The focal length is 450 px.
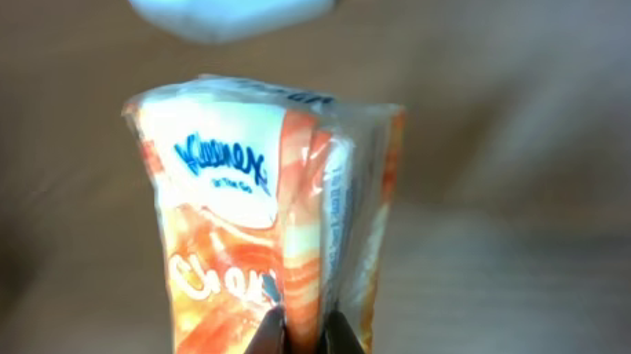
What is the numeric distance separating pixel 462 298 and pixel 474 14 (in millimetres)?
123

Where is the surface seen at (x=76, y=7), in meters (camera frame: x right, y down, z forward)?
(-0.175, -0.124, 0.320)

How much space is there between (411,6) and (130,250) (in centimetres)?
25.5

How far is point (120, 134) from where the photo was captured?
31.3 cm

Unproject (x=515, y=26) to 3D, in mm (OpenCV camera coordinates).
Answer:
(79, -59, 176)

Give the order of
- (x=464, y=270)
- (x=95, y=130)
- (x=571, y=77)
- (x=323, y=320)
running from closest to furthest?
(x=323, y=320), (x=571, y=77), (x=464, y=270), (x=95, y=130)

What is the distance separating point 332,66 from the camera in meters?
0.220

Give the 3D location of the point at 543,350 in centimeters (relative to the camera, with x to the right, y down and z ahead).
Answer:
(9.5, 7.2, 18.7)

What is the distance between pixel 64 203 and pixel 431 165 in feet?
1.010

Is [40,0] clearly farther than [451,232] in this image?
Yes

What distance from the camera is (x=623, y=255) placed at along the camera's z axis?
16.8 cm

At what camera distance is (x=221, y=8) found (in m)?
0.224

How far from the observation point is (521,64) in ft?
0.580

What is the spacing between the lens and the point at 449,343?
0.683 ft

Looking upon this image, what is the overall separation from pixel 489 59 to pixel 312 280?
141 mm

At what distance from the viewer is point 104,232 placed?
13.32 inches

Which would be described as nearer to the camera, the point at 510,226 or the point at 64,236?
the point at 510,226

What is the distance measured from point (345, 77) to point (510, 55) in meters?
0.074

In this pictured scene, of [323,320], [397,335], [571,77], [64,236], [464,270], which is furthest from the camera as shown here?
[64,236]

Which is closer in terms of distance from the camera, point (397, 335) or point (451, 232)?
point (451, 232)

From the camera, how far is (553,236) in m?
0.180

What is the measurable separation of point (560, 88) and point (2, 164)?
458mm

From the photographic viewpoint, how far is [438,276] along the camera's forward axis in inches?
8.14
